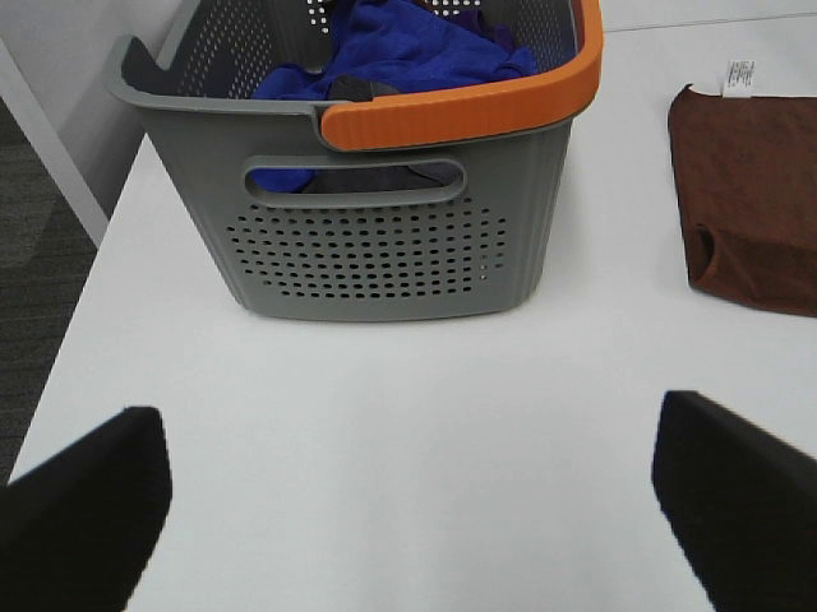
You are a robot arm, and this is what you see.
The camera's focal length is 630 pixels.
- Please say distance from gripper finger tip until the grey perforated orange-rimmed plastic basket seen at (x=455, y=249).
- 27.4 centimeters
